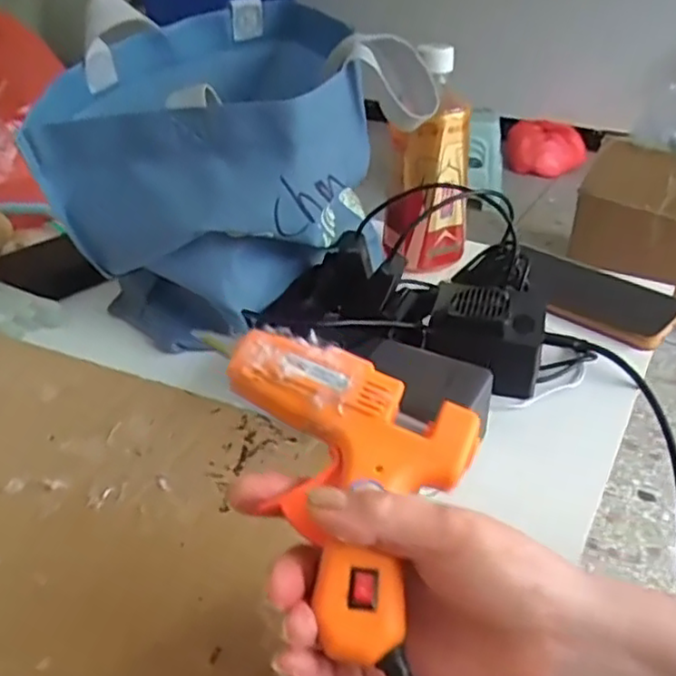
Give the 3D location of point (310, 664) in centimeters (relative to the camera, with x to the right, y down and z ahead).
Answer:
(-1.0, 11.5, 23.2)

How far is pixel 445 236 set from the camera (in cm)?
58.8

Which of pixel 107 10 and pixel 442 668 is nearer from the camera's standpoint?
pixel 442 668

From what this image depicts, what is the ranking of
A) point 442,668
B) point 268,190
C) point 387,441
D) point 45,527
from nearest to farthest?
point 442,668 < point 387,441 < point 45,527 < point 268,190

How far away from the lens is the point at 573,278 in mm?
578

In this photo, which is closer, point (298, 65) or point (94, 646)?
point (94, 646)

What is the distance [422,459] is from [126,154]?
26.2 cm

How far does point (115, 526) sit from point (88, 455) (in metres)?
0.06

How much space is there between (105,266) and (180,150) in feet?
0.35

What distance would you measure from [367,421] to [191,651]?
13.4 centimetres

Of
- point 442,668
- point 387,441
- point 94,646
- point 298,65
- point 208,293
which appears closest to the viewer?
point 442,668

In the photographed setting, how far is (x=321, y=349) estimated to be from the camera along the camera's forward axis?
0.29 metres

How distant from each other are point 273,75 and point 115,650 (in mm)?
441

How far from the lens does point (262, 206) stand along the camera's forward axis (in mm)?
419

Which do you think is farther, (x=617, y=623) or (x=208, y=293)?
(x=208, y=293)

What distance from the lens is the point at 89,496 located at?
0.38 meters

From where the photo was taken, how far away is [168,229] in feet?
1.40

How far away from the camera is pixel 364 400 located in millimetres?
282

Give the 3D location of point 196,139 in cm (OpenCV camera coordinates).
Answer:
(-8.4, -11.8, 39.7)

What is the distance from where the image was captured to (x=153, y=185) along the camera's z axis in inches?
16.24

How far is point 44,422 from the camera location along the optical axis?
43.4cm

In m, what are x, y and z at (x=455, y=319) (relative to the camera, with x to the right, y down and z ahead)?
(0.077, -0.012, 0.434)

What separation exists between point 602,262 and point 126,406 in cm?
212.8
